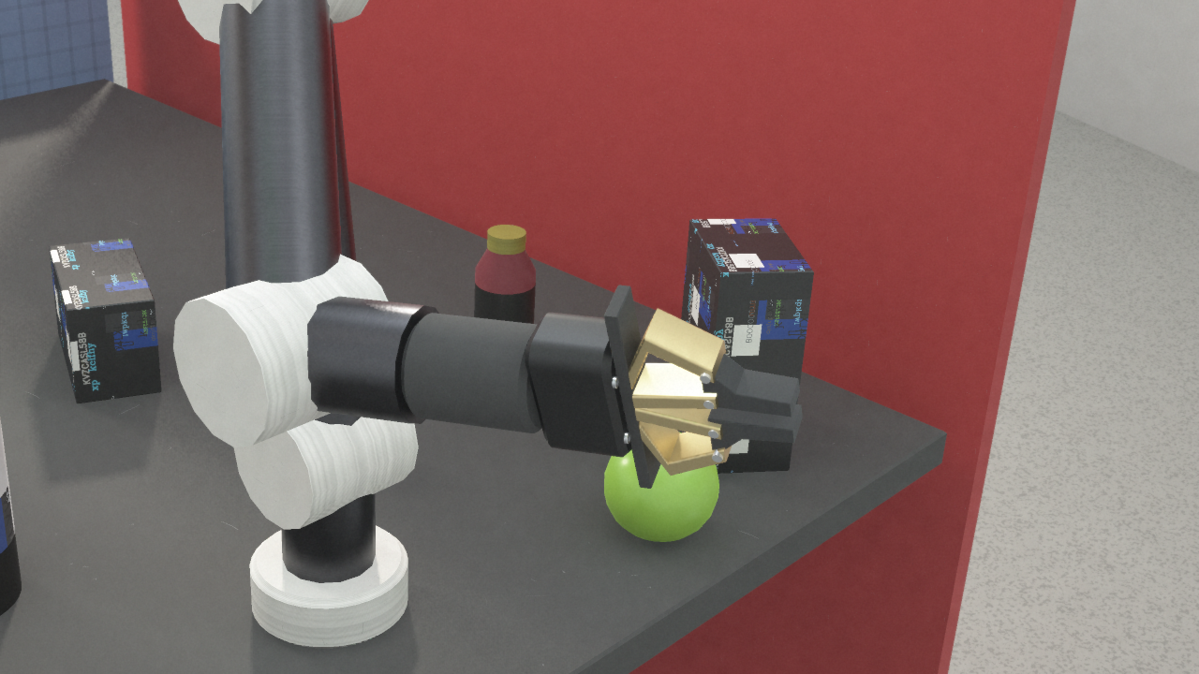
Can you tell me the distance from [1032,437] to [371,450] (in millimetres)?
2492

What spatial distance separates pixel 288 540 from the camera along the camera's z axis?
2.967ft

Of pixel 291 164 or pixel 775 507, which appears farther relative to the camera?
pixel 775 507

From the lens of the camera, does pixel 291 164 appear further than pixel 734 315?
No

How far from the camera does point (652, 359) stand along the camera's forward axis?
1266 millimetres

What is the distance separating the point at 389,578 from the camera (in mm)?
914

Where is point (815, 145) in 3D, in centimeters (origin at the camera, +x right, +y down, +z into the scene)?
(17.1, -15.2, 123.8)

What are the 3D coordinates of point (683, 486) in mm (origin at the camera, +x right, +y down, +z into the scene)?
(53, 95, 990)

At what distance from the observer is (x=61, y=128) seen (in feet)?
5.53

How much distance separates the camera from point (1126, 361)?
3.49 meters

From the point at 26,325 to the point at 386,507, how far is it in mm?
403

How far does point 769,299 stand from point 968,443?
26.7cm

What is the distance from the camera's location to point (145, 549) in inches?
38.87

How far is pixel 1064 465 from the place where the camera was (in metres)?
3.06

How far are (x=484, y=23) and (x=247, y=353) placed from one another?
825 mm

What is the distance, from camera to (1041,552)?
2775 millimetres

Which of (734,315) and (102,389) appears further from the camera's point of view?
(102,389)
